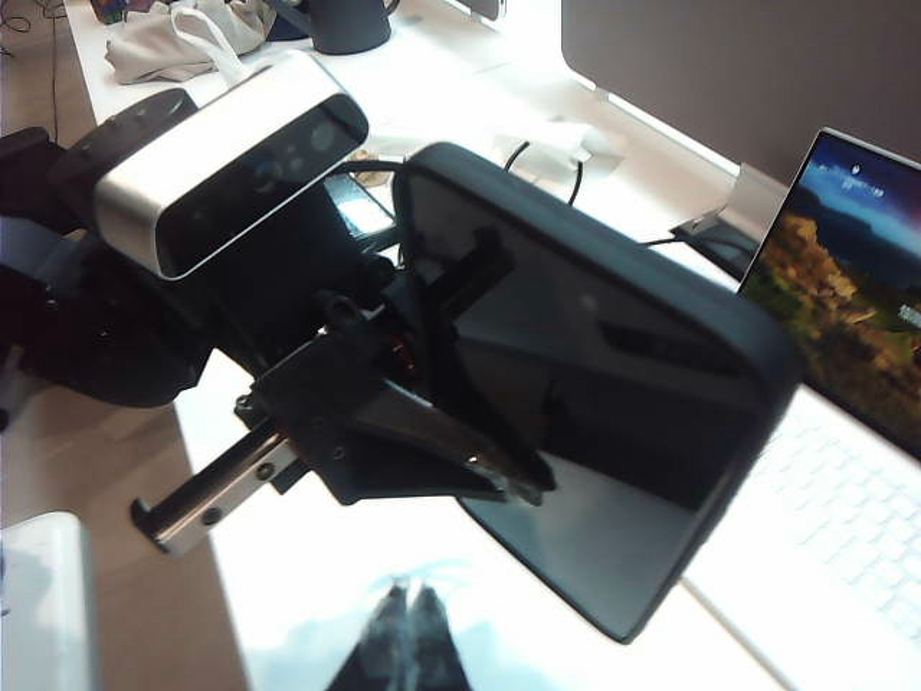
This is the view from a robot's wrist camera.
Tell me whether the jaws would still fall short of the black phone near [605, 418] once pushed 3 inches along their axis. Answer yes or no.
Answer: no
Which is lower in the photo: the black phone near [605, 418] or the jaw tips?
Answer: the jaw tips
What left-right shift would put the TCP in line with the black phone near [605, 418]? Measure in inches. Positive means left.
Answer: -1.4
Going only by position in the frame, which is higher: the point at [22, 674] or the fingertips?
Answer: the fingertips
